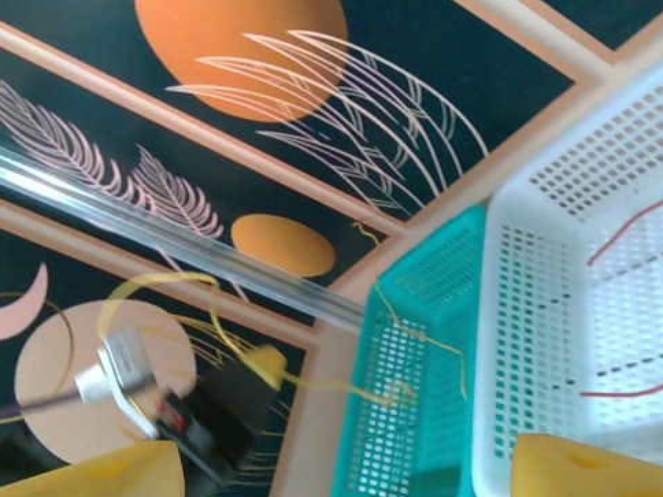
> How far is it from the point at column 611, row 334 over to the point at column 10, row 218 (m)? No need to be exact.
Roughly 0.83 m
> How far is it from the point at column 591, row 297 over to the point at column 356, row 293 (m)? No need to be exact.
Roughly 0.49 m
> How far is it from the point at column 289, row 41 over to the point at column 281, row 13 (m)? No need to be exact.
Roughly 0.03 m
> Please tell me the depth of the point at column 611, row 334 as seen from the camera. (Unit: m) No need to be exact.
Roughly 0.50 m
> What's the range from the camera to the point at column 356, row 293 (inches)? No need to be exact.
Roughly 38 in
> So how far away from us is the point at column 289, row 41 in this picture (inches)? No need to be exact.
Roughly 22 in
